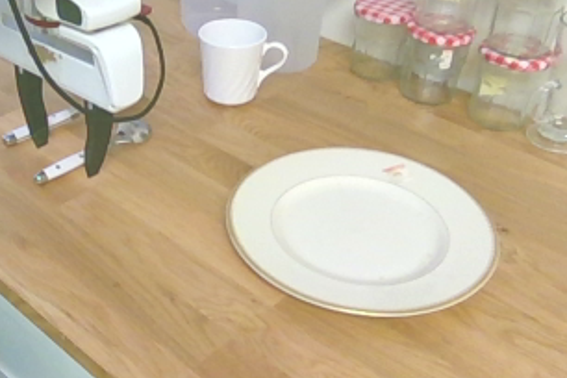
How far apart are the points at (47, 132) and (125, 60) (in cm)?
19.0
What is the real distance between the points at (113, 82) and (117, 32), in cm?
4.4
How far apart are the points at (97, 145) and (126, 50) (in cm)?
12.1
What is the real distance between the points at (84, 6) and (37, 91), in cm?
17.3
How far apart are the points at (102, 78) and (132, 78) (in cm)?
2.7
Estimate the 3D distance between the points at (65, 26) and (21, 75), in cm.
13.5
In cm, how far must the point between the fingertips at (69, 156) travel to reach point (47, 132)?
4.2
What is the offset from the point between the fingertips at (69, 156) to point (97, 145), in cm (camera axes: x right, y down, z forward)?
3.7, -0.6, -5.4
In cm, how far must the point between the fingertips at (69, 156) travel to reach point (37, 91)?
7.6
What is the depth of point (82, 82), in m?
0.69
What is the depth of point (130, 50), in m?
0.66
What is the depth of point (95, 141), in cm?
73.7
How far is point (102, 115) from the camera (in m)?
0.72
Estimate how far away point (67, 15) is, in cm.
63.9
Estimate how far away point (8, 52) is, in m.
0.76
